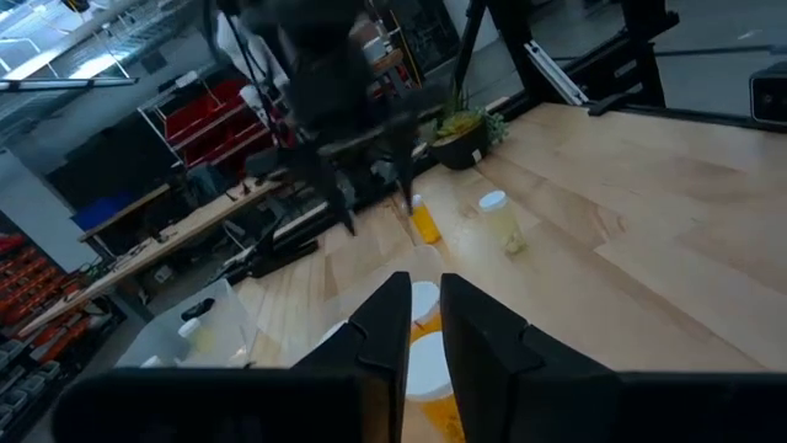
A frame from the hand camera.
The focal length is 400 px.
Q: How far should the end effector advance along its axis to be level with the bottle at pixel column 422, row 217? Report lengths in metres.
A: Roughly 0.368 m
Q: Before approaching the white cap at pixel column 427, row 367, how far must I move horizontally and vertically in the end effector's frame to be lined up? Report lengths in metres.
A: Right: 0.007 m; down: 0.098 m
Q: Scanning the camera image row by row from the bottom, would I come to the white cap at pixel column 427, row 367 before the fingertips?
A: Yes
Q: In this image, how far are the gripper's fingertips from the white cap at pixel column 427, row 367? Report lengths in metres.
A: Roughly 0.133 m
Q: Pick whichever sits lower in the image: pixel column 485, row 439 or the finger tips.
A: Pixel column 485, row 439
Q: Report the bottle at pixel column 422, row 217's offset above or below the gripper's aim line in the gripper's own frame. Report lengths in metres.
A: Down: 0.102 m
